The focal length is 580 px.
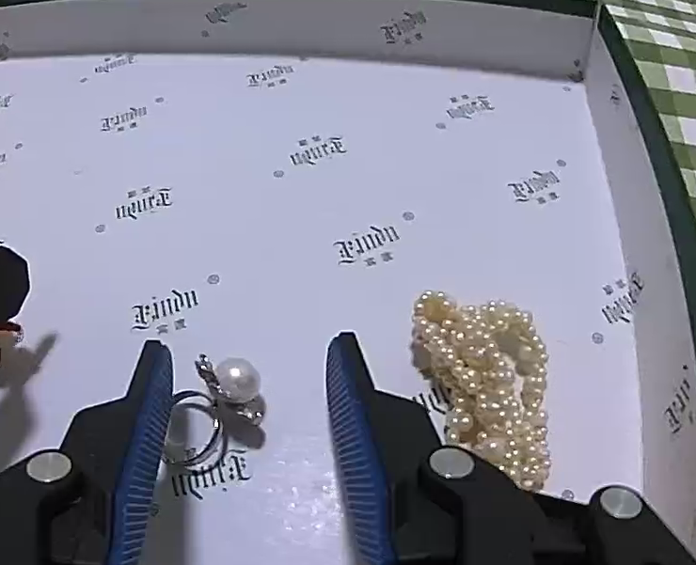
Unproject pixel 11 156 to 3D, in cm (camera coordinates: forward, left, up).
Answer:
(18.9, 12.7, 4.6)

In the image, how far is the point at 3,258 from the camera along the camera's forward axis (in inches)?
4.60

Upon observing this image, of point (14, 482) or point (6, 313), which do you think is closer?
point (14, 482)

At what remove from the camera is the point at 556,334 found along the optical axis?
147 mm

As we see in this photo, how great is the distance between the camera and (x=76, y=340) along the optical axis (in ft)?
0.475

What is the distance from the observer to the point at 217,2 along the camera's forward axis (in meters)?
0.206

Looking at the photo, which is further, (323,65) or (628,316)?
(323,65)

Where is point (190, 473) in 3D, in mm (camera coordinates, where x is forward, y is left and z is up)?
(125, 35, -45)

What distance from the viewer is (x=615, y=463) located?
0.411 ft

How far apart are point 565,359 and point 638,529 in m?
0.077

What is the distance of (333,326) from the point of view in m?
0.149

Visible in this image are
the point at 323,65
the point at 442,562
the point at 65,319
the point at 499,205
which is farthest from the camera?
the point at 323,65

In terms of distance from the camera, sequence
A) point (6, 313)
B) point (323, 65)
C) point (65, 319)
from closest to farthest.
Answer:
point (6, 313) → point (65, 319) → point (323, 65)

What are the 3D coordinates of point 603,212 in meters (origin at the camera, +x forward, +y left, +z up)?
(0.170, -0.082, 0.020)

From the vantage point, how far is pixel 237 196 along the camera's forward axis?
0.175m

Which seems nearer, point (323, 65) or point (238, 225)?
point (238, 225)

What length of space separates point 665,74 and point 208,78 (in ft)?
0.638

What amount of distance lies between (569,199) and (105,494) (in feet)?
0.509

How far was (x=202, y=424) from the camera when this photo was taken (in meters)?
0.132

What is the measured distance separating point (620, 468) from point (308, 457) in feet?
0.249

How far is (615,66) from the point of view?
17.3 centimetres

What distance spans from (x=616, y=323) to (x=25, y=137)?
217 mm
